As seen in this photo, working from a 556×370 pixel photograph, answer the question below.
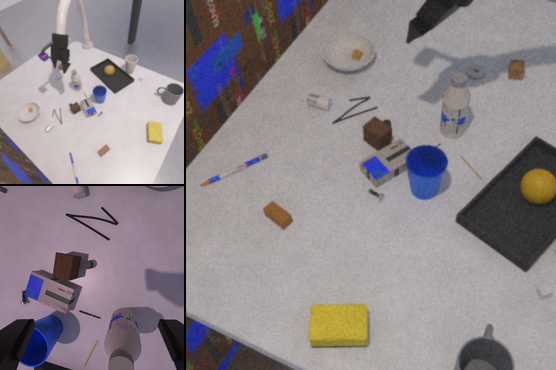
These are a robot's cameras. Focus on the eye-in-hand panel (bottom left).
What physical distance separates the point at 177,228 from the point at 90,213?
0.566 ft

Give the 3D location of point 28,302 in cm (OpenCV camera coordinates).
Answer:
(-15.4, 6.0, 36.5)

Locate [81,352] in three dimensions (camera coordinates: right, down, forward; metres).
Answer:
(-0.025, 0.173, 0.346)

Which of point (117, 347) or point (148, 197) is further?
point (148, 197)

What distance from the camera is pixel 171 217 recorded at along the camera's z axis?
0.900 feet

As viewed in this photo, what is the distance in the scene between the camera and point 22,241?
35.2 centimetres

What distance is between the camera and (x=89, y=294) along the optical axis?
1.073 ft

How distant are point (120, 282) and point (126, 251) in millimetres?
65

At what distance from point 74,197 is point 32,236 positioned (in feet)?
0.426

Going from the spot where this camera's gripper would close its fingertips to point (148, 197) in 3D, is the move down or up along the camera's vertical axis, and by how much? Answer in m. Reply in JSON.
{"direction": "up", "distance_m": 0.182}

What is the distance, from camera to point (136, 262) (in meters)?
0.297

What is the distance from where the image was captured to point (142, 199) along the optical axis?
0.930ft

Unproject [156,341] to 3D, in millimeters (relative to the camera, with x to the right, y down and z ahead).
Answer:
(134, 131, 303)

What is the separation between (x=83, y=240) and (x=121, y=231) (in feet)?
0.267

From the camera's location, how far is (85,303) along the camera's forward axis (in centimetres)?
33.1

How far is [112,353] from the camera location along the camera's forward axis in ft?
0.595

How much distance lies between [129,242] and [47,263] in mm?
187

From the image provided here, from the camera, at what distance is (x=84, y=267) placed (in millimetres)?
301

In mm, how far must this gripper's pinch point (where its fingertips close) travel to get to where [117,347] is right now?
121

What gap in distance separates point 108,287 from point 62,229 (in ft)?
0.533

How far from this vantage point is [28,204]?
34.0 cm
